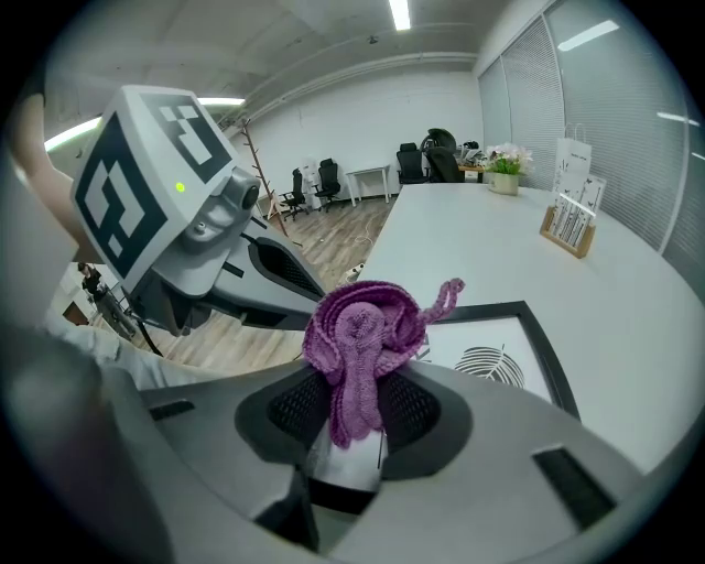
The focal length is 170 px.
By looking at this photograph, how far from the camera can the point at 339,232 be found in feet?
8.180

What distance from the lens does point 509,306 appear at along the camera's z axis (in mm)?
127

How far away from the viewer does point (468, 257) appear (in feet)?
0.710

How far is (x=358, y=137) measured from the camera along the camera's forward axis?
290.2cm

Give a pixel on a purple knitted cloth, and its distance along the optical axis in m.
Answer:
[358, 342], 0.089 m

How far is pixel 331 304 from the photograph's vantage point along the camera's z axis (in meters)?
0.098

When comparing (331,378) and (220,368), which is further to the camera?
(220,368)

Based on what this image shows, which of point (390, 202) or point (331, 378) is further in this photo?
point (390, 202)

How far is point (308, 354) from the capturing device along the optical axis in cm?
8.9

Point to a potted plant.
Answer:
(505, 167)

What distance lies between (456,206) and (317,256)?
1832 mm

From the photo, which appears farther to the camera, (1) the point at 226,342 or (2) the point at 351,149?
(2) the point at 351,149

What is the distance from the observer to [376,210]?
2990mm

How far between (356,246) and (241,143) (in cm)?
484.1

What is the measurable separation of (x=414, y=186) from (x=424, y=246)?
0.608 m

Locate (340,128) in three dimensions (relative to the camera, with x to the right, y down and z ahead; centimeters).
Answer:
(-29.7, -319.2, 286.8)

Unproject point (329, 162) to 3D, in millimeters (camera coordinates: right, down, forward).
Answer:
(-567, -2620, 3352)

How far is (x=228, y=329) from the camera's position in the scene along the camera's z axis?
133.3 cm

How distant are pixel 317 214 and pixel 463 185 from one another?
11.513 feet
